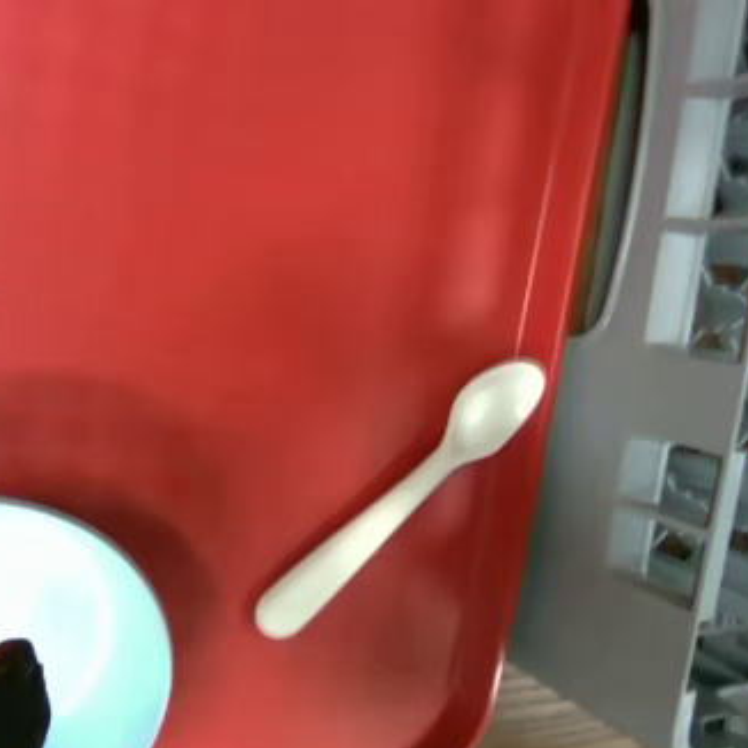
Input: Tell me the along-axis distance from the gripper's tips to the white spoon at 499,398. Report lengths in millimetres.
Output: 221 mm
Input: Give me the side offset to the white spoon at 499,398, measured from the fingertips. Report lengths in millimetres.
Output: 38 mm to the right
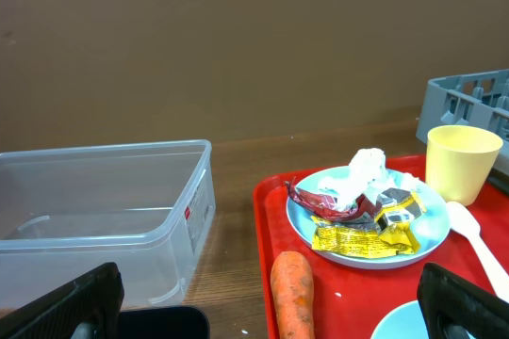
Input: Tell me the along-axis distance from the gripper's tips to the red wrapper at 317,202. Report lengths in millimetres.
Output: 231 mm
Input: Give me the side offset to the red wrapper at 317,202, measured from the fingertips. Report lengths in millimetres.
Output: 51 mm to the right
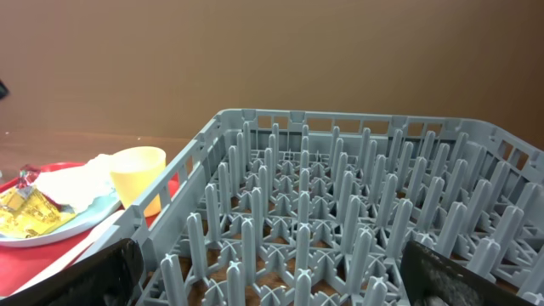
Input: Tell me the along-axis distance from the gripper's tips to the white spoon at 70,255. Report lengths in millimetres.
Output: 164 mm
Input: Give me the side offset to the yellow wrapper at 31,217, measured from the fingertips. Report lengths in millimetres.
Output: 306 mm to the left
